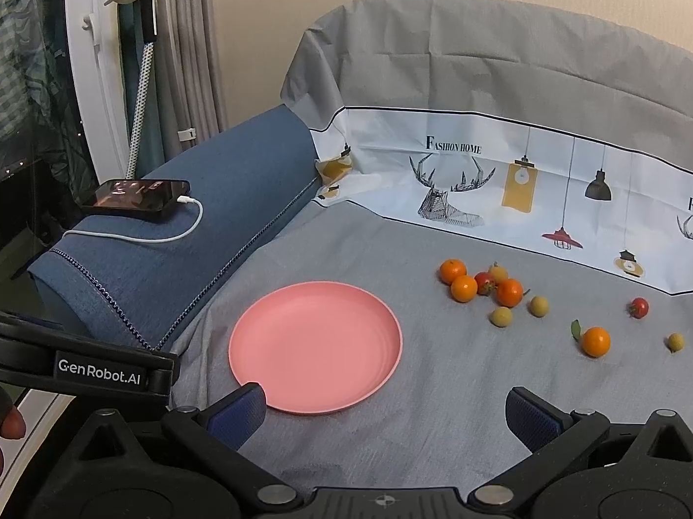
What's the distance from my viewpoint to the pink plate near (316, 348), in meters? roughly 0.431 meters
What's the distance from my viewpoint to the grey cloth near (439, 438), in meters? roughly 0.352 meters
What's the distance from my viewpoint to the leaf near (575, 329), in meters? roughly 0.465 meters
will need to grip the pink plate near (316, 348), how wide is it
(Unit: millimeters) roughly 202 millimeters
